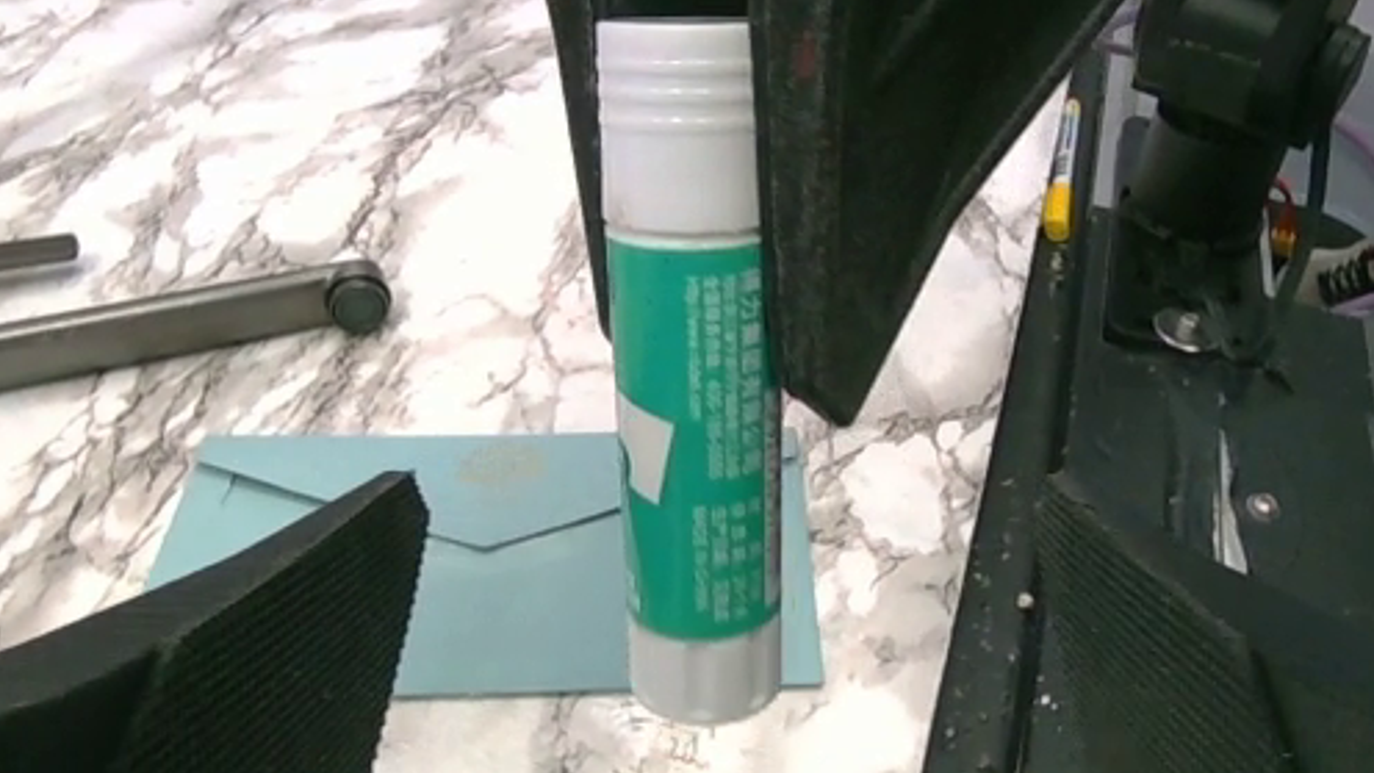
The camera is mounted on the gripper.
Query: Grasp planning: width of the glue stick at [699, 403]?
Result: 1.7 cm
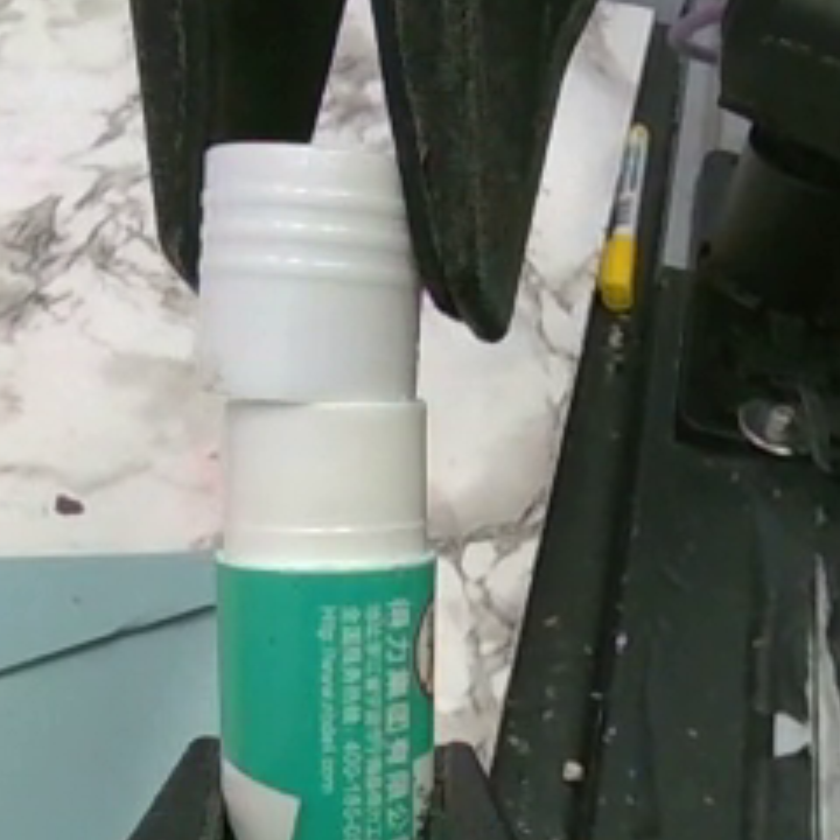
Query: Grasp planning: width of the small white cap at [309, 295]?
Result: 1.8 cm
